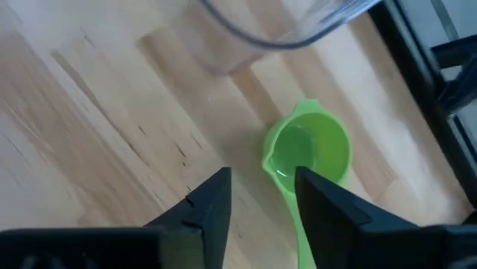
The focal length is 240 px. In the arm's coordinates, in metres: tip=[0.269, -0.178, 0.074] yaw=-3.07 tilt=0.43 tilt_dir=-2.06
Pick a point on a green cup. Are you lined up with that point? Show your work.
Green cup: at (309, 152)
Where the gripper would land: (230, 158)
Offset right in the picture ≈ 0.068 m
Offset up in the picture ≈ 0.003 m
Picture right, in the arm's axes = (cos(yaw), sin(yaw)) = (cos(-3.07), sin(-3.07)) = (-0.997, -0.072)
Picture up, in the arm's axes = (-sin(yaw), cos(yaw)) = (0.072, -0.997)
Move = offset right × picture right + offset up × picture up = 0.068 × (-0.997, -0.072) + 0.003 × (0.072, -0.997) = (-0.068, -0.008) m
Goal = tip + move = (0.269, -0.178) + (-0.068, -0.008) = (0.201, -0.186) m
Length of the move = √((-0.068)² + (-0.008)²) = 0.068 m
Lined up (within 0.02 m)? 0.068 ≥ 0.02, so no
